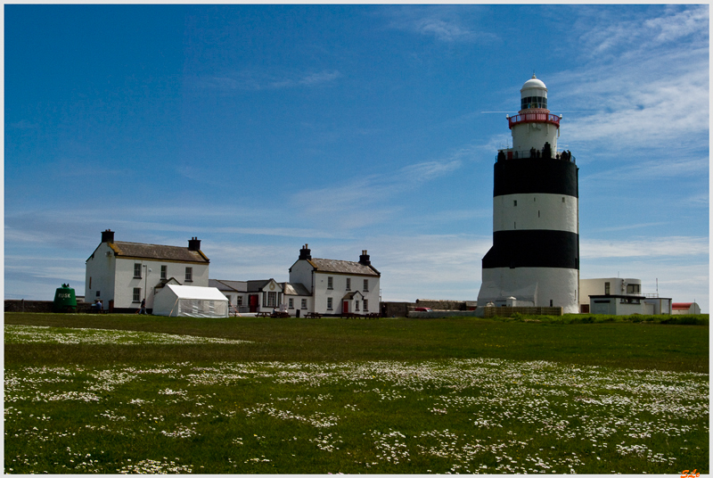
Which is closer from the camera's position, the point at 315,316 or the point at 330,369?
the point at 330,369

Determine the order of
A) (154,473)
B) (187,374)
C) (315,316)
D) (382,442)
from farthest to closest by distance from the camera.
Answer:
(315,316)
(187,374)
(382,442)
(154,473)

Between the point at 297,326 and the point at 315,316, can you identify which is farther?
the point at 315,316

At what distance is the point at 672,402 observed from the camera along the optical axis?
13.4 metres

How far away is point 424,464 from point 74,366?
1067cm

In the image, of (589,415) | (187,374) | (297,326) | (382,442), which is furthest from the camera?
(297,326)

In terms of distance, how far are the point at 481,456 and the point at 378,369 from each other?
8.86 metres

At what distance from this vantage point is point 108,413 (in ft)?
35.4

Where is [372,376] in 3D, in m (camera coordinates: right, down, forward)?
(0.39, 3.41, 16.27)

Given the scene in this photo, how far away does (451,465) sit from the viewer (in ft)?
28.4

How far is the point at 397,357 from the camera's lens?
2198 centimetres

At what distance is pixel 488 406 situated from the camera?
1255 cm

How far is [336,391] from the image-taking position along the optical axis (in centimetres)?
1384

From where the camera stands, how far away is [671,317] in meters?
47.1

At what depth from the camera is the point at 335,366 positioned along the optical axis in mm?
18219

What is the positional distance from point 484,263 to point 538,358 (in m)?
41.9

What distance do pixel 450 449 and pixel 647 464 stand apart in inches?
104

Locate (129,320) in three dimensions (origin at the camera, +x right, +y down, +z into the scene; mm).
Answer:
(-15669, 5633, 45406)

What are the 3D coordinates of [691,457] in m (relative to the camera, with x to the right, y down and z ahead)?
(4.72, 3.08, 9.27)

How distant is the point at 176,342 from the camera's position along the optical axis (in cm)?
2608

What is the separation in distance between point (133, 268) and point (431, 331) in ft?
126

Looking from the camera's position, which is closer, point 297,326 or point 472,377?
point 472,377

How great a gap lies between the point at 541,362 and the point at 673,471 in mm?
12823
